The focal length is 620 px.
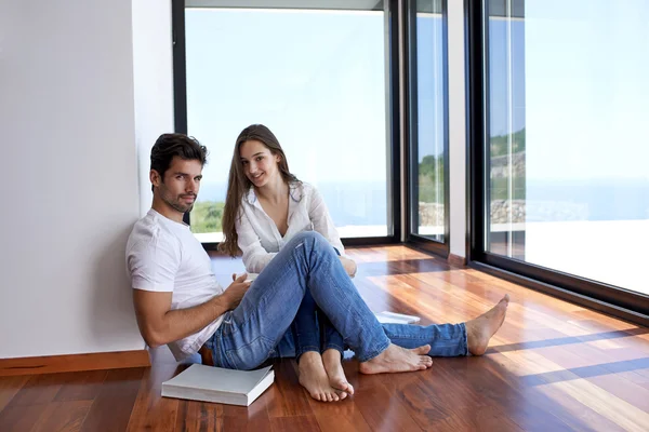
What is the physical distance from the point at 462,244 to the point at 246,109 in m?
2.48

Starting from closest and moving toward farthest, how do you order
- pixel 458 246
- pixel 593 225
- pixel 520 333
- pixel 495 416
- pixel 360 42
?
pixel 495 416 < pixel 520 333 < pixel 593 225 < pixel 458 246 < pixel 360 42

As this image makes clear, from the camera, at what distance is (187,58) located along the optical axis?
560 cm

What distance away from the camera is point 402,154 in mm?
5816

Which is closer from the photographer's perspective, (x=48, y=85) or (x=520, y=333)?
(x=48, y=85)

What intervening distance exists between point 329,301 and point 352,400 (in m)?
0.28

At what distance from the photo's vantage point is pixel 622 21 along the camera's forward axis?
2768mm

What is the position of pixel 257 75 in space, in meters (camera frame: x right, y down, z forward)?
(-0.61, -1.30, 5.72)

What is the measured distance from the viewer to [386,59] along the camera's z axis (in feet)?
19.3

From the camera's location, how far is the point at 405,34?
18.6ft

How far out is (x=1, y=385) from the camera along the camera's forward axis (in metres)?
1.94

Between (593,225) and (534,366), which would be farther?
(593,225)

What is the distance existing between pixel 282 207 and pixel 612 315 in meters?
1.53

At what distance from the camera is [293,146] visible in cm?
581

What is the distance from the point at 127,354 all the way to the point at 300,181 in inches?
37.5

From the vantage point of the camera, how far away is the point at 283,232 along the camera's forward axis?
2506 mm

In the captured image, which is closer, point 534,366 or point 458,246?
point 534,366

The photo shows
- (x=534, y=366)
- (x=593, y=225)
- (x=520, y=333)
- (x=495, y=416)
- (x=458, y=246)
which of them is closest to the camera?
(x=495, y=416)

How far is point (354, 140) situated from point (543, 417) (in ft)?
14.7

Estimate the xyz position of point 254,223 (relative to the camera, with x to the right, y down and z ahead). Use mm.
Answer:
(-274, 28, 2438)

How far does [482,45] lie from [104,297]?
3.02 meters

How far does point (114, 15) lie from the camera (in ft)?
6.83

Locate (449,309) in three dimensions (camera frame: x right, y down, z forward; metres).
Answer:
(0.59, 0.44, 2.91)
